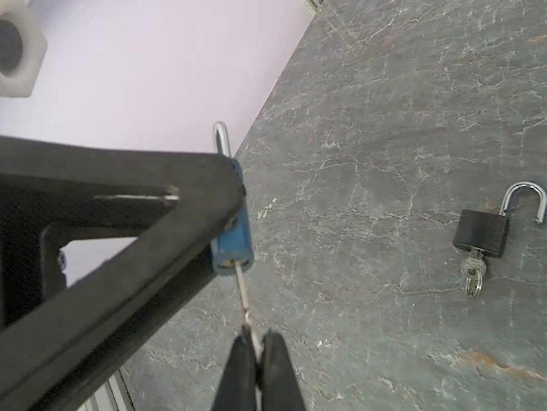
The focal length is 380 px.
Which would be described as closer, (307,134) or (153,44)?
(307,134)

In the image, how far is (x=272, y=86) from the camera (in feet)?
2.379

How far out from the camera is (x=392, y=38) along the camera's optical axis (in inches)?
19.18

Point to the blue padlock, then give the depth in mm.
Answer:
(231, 251), 97 mm

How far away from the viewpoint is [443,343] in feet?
0.961

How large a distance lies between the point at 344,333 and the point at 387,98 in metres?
0.251

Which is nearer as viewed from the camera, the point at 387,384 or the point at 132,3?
the point at 387,384

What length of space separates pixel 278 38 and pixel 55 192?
70.4 cm

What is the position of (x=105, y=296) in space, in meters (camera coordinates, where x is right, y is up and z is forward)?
(-0.036, -0.017, 0.082)

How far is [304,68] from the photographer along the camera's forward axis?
614 mm

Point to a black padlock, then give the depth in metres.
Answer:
(479, 234), 0.294 metres

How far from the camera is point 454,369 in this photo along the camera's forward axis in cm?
28.2

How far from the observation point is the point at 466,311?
0.953ft

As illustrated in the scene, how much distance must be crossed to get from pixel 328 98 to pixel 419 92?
145 millimetres

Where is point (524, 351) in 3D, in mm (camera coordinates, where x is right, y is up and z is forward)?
(156, -82, 259)

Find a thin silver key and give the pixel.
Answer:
(244, 294)

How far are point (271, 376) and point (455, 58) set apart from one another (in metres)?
0.413

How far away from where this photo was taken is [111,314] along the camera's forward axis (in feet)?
0.269

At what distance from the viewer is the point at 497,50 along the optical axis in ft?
1.195

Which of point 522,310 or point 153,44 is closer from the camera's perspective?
point 522,310
